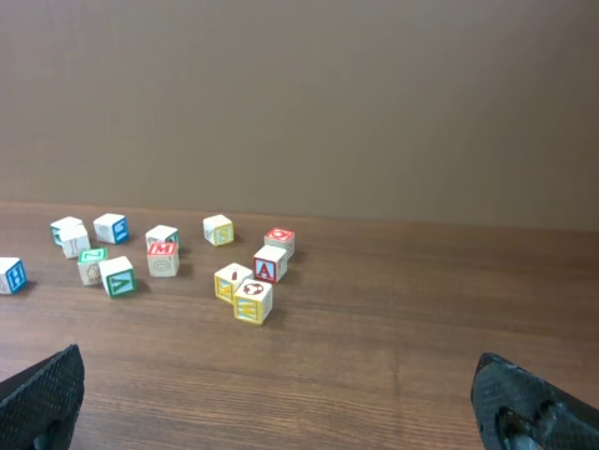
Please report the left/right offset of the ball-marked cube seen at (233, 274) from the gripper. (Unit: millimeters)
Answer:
49 mm left
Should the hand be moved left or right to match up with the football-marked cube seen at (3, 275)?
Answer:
Left
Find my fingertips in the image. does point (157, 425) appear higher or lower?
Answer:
Lower
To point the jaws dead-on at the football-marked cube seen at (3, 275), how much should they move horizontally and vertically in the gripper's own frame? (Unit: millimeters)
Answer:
298 mm left and 158 mm down
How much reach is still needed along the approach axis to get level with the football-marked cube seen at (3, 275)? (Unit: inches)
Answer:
11.6 in
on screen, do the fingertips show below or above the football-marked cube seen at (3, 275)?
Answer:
Below
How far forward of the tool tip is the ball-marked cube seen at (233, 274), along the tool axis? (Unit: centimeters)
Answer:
29.6 cm
